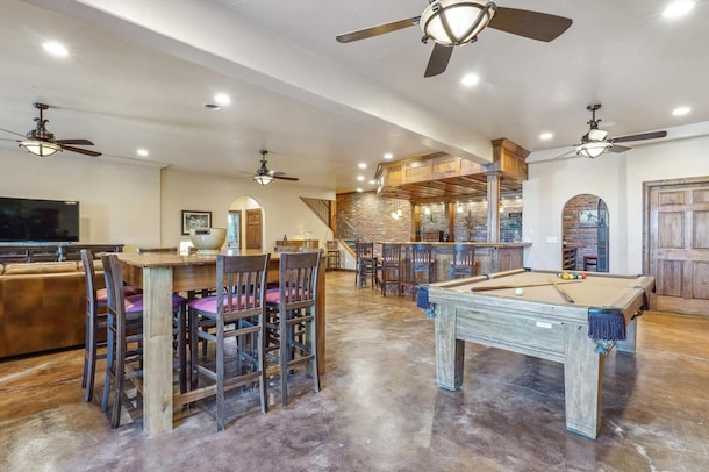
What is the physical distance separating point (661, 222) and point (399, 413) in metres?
5.76

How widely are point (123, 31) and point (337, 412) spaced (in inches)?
110

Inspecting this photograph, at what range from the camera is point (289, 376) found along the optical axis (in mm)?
3062

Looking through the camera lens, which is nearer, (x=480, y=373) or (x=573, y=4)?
(x=573, y=4)

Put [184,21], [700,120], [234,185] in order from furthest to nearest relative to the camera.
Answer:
[234,185] → [700,120] → [184,21]

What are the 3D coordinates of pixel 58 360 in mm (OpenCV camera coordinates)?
(-2842, 1202, 3350)

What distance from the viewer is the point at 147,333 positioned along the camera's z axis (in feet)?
7.00

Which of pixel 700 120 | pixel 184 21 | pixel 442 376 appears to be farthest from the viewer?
pixel 700 120

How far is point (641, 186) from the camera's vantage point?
18.8 feet

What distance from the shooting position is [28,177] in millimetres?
6525

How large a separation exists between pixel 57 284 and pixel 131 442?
2367mm

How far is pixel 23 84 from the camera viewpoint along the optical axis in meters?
3.66

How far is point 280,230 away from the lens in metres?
10.5

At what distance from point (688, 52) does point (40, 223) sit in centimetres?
944

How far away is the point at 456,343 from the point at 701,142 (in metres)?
5.53

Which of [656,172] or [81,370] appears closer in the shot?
[81,370]

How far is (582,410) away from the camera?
214 centimetres

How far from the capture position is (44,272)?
3533mm

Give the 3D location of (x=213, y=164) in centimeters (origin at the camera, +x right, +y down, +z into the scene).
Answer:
(-318, -161, 790)

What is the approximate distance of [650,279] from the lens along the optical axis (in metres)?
3.43

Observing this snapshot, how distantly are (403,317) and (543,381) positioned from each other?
95.0 inches

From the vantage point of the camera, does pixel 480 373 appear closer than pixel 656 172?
Yes

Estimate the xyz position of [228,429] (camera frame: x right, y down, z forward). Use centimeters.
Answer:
(-80, 123, 220)
